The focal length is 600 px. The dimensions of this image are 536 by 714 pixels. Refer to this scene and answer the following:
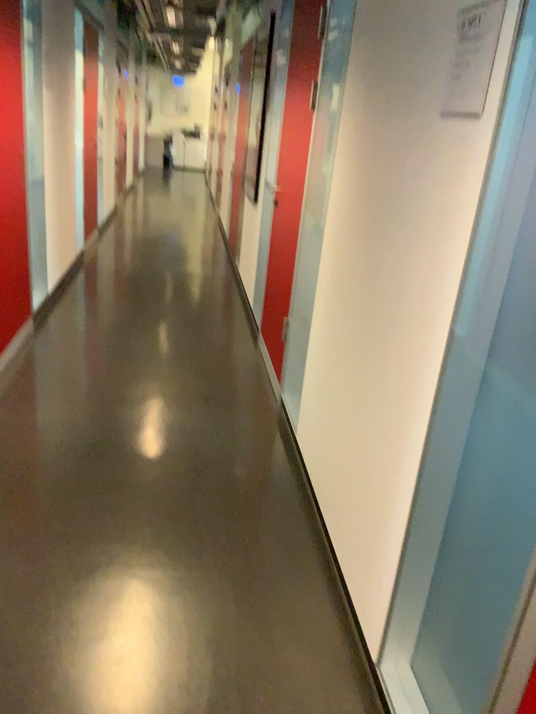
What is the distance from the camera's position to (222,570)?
207cm

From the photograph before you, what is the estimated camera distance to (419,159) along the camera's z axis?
1.52 m

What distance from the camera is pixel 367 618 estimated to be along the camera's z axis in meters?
1.75

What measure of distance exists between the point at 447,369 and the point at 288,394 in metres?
1.66

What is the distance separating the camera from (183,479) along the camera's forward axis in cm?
255

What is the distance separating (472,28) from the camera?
125cm

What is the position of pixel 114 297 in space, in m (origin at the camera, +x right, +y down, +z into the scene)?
(-1.21, -0.47, 4.79)

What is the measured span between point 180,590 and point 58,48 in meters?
3.85

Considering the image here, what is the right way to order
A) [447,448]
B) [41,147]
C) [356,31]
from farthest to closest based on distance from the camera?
[41,147]
[356,31]
[447,448]

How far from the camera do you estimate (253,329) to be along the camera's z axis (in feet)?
13.8

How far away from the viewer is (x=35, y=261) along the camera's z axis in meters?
3.81

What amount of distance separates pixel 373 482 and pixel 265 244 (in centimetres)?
249

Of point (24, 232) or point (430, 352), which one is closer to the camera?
point (430, 352)

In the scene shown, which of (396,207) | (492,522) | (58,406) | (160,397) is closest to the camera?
(492,522)

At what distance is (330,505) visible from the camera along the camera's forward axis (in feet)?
6.83

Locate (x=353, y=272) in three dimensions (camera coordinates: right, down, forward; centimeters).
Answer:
(29, -28, 202)

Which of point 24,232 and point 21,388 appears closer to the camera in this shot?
point 21,388

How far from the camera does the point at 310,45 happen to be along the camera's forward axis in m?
2.88

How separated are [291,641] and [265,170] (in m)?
3.16

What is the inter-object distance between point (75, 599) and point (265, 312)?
88.4 inches

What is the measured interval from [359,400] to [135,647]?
3.19ft

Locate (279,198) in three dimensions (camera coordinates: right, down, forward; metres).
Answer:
(0.07, -0.94, 3.57)

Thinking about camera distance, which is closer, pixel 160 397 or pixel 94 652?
pixel 94 652
